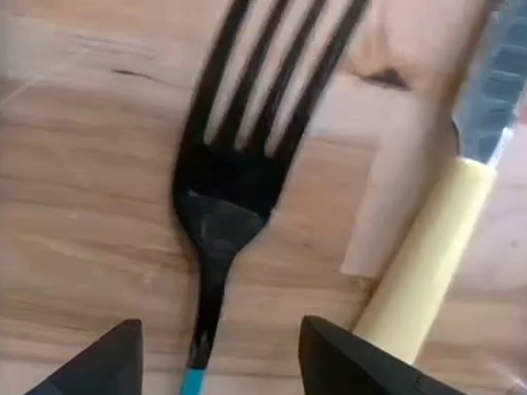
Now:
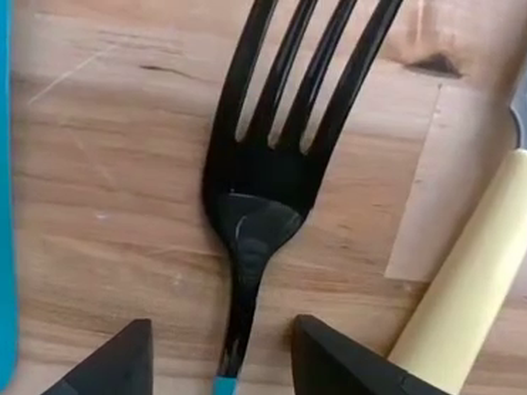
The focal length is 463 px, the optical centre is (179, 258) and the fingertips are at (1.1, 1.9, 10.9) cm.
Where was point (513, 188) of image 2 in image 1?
[453, 192]
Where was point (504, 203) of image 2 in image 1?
[446, 206]
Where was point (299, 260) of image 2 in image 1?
[262, 258]
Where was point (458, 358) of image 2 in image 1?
[404, 347]
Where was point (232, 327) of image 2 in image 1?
[200, 322]
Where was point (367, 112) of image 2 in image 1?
[327, 120]
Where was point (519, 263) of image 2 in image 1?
[457, 263]
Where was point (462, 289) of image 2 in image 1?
[408, 284]
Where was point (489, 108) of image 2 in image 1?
[434, 119]
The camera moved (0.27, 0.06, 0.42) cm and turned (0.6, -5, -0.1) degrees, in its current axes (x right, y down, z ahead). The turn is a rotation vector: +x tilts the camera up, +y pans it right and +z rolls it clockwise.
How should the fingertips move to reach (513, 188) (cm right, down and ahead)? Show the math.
Same point in image 1: (453, 192)
Lens distortion: small
Without the rotation = (453, 192) rotated by (-0.6, 5, 0.1) degrees = (510, 194)
Parallax in y = 194 - 188 = 6 px, too small to triangulate
Depth by eye ~ 9.8 cm
Right of the camera = (x - centre x) * depth / focal length = (513 - 179) * 9.8 / 463 = 7.1 cm
Down from the camera = (y - centre y) * depth / focal length = (188 - 258) * 9.8 / 463 = -1.5 cm
From the fingertips = (right, down, depth) - fingertips = (7.1, -1.5, 9.8) - (1.1, 1.9, 10.9) = (6.0, -3.4, -1.1) cm
Between the fingers? no
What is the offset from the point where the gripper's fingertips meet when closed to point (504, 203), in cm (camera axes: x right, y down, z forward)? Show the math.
Same point in image 1: (446, 206)
Lens distortion: small
Without the rotation = (446, 206) rotated by (-0.6, 5, 0.1) degrees = (503, 209)
Parallax in y = 209 - 203 = 6 px, too small to triangulate
Depth by eye ~ 9.9 cm
Right of the camera = (x - centre x) * depth / focal length = (504 - 179) * 9.9 / 463 = 6.9 cm
Down from the camera = (y - centre y) * depth / focal length = (203 - 258) * 9.9 / 463 = -1.2 cm
From the fingertips = (right, down, depth) - fingertips = (6.9, -1.2, 9.9) - (1.1, 1.9, 10.9) = (5.8, -3.1, -1.0) cm
Between the fingers? no
